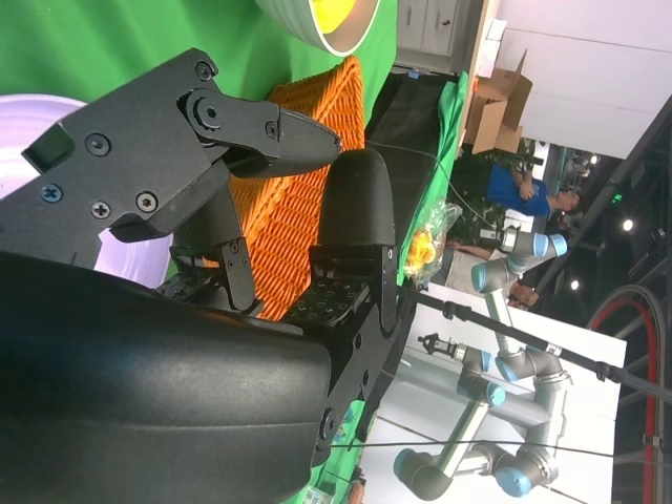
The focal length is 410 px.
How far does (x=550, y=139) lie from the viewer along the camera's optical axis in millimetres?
2730

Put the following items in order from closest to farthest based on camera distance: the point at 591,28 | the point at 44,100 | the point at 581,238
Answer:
1. the point at 44,100
2. the point at 591,28
3. the point at 581,238

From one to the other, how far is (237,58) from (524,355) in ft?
5.373

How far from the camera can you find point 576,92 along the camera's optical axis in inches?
95.46

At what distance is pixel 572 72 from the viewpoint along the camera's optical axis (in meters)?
2.339

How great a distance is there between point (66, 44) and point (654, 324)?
5.186 meters

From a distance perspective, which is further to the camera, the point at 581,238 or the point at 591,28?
the point at 581,238

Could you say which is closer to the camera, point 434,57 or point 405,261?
point 405,261

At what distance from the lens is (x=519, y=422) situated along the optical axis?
1582 mm

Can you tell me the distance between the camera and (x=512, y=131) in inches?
100.15

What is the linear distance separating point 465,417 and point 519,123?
6.224 ft

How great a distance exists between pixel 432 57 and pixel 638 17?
40.04 inches

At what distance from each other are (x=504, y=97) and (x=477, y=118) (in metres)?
0.177

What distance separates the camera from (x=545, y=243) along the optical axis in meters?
1.308

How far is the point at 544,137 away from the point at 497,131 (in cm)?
51.8

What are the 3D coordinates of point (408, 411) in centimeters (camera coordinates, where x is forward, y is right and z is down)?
(180.7, 29.9, 71.1)

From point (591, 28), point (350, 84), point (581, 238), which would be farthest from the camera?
point (581, 238)

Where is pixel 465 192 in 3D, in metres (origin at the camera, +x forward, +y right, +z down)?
(4.615, 1.404, -0.660)

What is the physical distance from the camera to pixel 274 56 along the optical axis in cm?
43.6

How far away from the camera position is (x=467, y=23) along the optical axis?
6.886 ft

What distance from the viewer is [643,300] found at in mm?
4510

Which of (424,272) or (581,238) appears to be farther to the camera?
(581,238)

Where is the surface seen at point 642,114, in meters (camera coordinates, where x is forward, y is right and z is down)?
(2.410, 1.795, -0.813)
